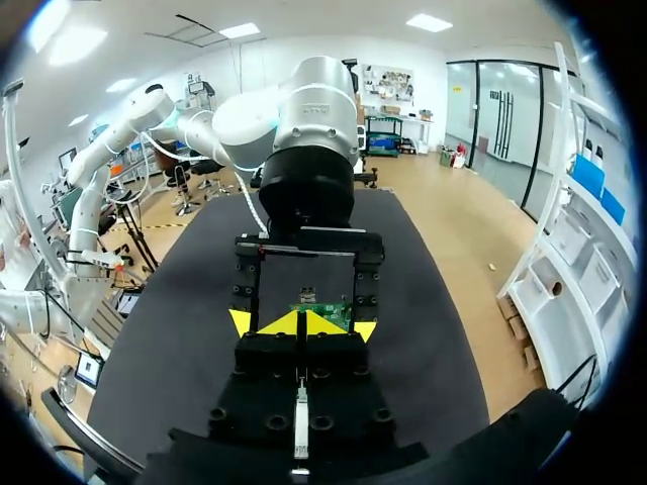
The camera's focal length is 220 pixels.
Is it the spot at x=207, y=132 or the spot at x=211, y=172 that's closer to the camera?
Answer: the spot at x=207, y=132
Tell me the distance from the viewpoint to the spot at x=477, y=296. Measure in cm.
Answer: 110.4 centimetres
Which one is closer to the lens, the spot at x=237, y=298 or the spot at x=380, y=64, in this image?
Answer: the spot at x=237, y=298
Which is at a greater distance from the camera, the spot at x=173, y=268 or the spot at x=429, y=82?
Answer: the spot at x=429, y=82
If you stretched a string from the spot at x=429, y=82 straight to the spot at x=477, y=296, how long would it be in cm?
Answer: 430.8 centimetres
